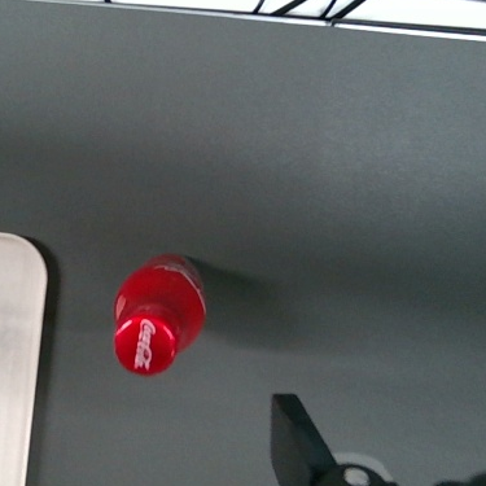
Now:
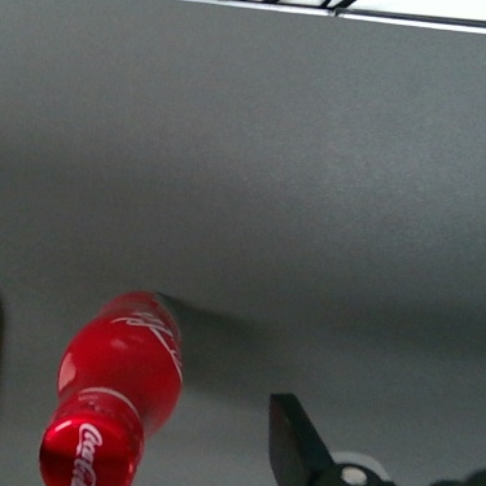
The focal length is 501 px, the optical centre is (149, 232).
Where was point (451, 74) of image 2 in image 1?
[429, 73]
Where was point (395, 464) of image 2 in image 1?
[379, 395]
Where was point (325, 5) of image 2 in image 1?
[324, 17]
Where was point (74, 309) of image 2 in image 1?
[116, 269]
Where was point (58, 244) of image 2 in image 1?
[104, 216]
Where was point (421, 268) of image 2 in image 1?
[402, 235]
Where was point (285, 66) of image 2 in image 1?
[290, 69]
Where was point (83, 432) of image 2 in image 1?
[143, 325]
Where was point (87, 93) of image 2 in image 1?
[126, 93]
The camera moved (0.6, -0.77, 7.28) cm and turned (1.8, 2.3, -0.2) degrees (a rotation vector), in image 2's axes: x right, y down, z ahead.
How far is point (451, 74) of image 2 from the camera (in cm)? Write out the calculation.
Match in image 1: (429, 73)
Lens distortion: small
With the camera's turn undone = (429, 73) rotated by (-1.8, -2.3, 0.2) degrees = (401, 94)
Disparity in x = 401 - 451 = -50 px
Pixels from centre = 401 - 149 = 252 px
Depth = (focal length · move right - pixels from centre · move ahead) / disparity = (501 · 0.6 - 252 · 7.28) / (-50) = (300.6 - 1834.56) / (-50) = -1533.96 / (-50) = 30.7 cm
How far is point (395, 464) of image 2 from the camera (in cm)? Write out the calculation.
Match in image 1: (379, 395)
Lens distortion: small
With the camera's turn undone = (379, 395) rotated by (-1.8, -2.3, 0.2) degrees = (357, 410)
Disparity in y = 410 - 464 = -54 px
Pixels from centre = 410 - 232 = 178 px
Depth = (focal length · move down - pixels from centre · move ahead) / disparity = (501 · (-0.77) - 178 · 7.28) / (-54) = (-385.77 - 1295.84) / (-54) = -1681.61 / (-54) = 31.1 cm
